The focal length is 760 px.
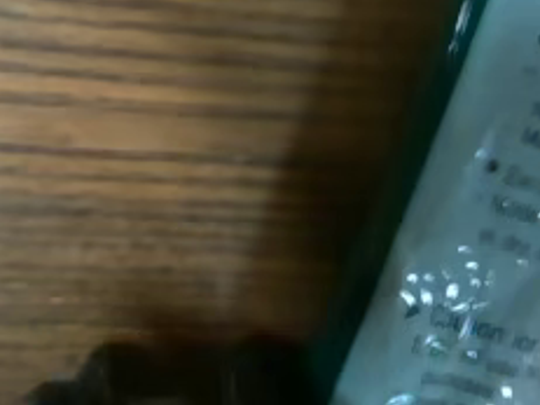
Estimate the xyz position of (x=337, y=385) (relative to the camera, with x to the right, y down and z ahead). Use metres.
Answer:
(0.008, 0.022, 0.098)

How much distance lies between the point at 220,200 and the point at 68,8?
1.20 inches

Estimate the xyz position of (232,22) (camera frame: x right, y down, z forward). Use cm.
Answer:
(-0.5, -2.2, 9.0)

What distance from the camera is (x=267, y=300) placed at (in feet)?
0.34

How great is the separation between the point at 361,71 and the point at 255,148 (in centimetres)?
1.6

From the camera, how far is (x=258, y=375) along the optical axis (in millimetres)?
90

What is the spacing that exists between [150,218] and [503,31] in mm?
48

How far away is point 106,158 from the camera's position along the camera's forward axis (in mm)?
91

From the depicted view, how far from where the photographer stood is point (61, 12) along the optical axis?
85 millimetres

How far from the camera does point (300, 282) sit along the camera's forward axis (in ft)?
0.34

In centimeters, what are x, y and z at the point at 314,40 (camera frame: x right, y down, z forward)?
(0.5, -2.0, 9.4)

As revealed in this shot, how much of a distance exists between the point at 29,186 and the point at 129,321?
0.88 inches

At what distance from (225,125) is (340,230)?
0.071 ft

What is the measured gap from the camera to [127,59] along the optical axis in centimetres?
8.8

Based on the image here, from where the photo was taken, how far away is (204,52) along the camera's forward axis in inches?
3.56

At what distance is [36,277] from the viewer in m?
0.09

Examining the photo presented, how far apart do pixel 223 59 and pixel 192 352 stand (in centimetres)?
3.9

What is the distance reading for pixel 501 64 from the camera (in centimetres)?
9.1
